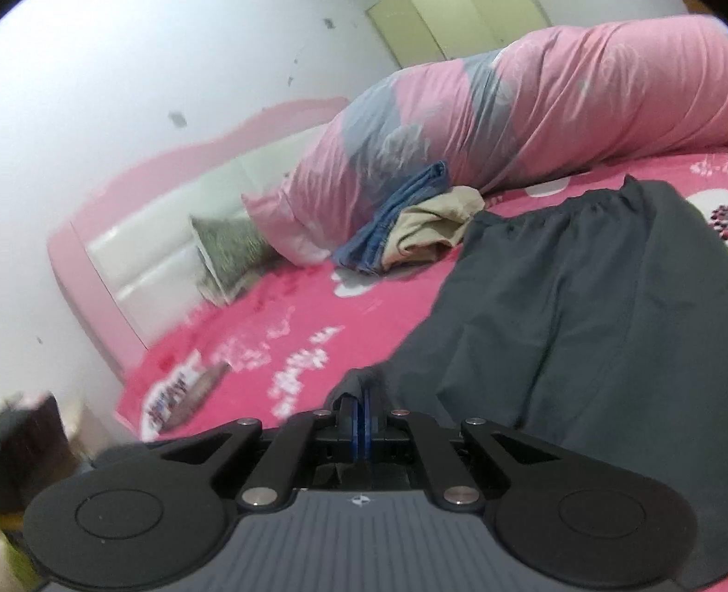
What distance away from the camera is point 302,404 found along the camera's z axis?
1.105 ft

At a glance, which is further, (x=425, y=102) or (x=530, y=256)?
(x=425, y=102)

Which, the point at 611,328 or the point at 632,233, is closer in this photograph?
the point at 611,328

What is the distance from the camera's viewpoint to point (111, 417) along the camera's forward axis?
0.851m

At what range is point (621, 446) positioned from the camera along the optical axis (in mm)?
136

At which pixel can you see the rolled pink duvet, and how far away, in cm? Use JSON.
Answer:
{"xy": [549, 103], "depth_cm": 46.1}

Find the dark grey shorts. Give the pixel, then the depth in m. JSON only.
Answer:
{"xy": [572, 297], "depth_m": 0.266}

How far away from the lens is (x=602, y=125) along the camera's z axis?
431mm

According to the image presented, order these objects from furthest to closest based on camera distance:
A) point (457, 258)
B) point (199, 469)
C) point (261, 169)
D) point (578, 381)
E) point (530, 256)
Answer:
1. point (261, 169)
2. point (457, 258)
3. point (530, 256)
4. point (578, 381)
5. point (199, 469)

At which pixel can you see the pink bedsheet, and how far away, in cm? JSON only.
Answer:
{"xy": [290, 348], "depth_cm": 48.2}

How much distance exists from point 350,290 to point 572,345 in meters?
0.412

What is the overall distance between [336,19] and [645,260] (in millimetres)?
2238

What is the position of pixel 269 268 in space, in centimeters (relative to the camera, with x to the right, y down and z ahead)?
(-25.5, -7.6, 90.7)

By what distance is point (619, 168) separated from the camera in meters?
0.466

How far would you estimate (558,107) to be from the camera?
0.453 m

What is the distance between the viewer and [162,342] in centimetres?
85.3

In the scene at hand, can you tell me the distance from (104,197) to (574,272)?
3.995 ft

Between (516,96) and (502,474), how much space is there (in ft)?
2.022

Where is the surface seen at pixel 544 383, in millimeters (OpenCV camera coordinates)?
(123, 58, 206)

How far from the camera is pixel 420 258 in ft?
1.743
